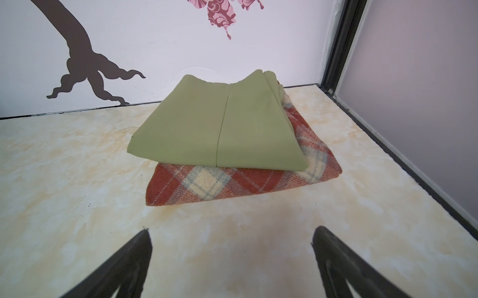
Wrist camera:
[request] Distance the end effector must still advance to draw level with the olive-green skirt at (207,129)?
[reply] 15.3 cm
[request] the move, not forward, that aims the claw at the olive-green skirt at (207,129)?
[reply] 3.9 cm left, then 0.3 cm up
